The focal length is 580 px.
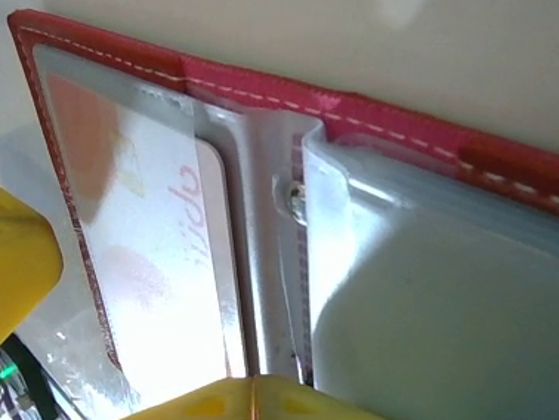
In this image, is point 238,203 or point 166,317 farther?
point 166,317

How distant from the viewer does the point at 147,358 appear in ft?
0.485

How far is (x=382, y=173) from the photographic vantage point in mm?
62

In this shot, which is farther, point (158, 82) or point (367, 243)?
point (158, 82)

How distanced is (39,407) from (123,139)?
0.298 m

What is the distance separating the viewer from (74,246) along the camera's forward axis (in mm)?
170

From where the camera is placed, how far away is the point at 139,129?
0.304 feet

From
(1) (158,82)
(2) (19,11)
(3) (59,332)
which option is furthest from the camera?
(3) (59,332)

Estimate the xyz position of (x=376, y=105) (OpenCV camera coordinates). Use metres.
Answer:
(0.010, -0.011, 0.063)

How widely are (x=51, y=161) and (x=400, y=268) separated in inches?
4.40

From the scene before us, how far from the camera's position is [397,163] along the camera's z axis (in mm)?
62

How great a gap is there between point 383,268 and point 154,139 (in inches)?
1.70

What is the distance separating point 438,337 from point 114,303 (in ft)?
0.340

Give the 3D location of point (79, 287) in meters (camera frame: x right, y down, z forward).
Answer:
(-0.065, 0.025, 0.185)

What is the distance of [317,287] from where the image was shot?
78mm

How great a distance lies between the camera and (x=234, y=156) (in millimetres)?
79

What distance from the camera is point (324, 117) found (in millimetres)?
68

